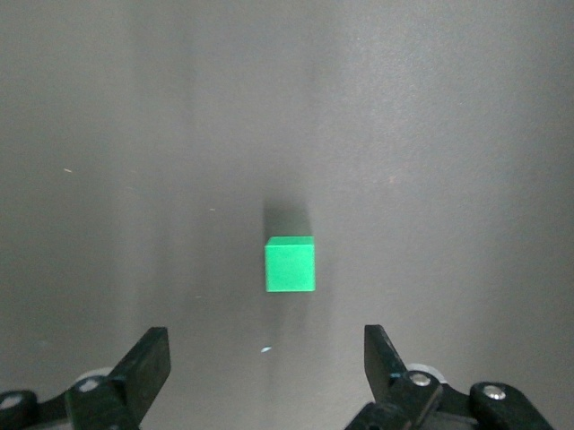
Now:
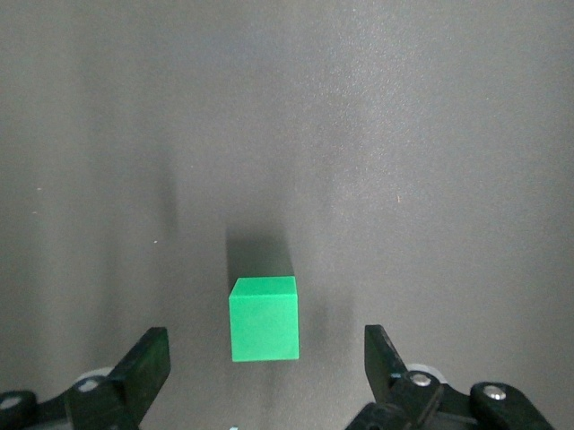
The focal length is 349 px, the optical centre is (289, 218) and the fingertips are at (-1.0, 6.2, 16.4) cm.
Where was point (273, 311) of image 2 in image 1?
[298, 257]
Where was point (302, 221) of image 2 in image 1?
[319, 195]
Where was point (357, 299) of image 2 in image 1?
[359, 255]
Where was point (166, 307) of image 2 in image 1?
[217, 259]
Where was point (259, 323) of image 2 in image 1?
[287, 265]
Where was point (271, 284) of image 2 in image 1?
[296, 240]
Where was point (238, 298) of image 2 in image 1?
[271, 247]
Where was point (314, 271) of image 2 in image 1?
[327, 233]
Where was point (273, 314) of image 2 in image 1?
[297, 259]
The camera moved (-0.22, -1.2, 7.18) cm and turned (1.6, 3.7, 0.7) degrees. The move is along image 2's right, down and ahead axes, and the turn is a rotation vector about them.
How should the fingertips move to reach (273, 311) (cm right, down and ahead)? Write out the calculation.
In image 1: (298, 257)
Lens distortion: small
Without the rotation = (298, 257) rotated by (-1.6, -3.7, -0.7) degrees = (276, 267)
Disparity in y = 267 - 311 = -44 px
Pixels from centre = 267 - 218 = 49 px
Depth = (focal length * move down - pixels from centre * move ahead) / disparity = (349 * (-1.2) - 49 * 7.18) / (-44) = (-418.8 - 351.82) / (-44) = -770.62 / (-44) = 17.5 cm
Right of the camera = (x - centre x) * depth / focal length = (273 - 289) * 17.5 / 349 = -0.8 cm
Down from the camera = (y - centre y) * depth / focal length = (311 - 218) * 17.5 / 349 = 4.7 cm
Offset = (right, down, depth) - fingertips = (-0.8, 4.7, 17.5) - (-1.0, 6.2, 16.4) = (0.2, -1.5, 1.1) cm
Between the fingers? maybe
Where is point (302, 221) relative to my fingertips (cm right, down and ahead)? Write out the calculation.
In image 1: (319, 195)
Lens distortion: small
Without the rotation = (319, 195) rotated by (-1.6, -3.7, -0.7) degrees = (296, 205)
Disparity in y = 205 - 221 = -16 px
Pixels from centre = 205 - 218 = -13 px
Depth = (focal length * move down - pixels from centre * move ahead) / disparity = (349 * (-1.2) - (-13) * 7.18) / (-16) = (-418.8 - (-93.34)) / (-16) = -325.46 / (-16) = 20.3 cm
Right of the camera = (x - centre x) * depth / focal length = (302 - 289) * 20.3 / 349 = 0.8 cm
Down from the camera = (y - centre y) * depth / focal length = (221 - 218) * 20.3 / 349 = 0.2 cm
Offset = (right, down, depth) - fingertips = (0.8, 0.2, 20.3) - (-1.0, 6.2, 16.4) = (1.8, -6.0, 3.9) cm
Between the fingers? no
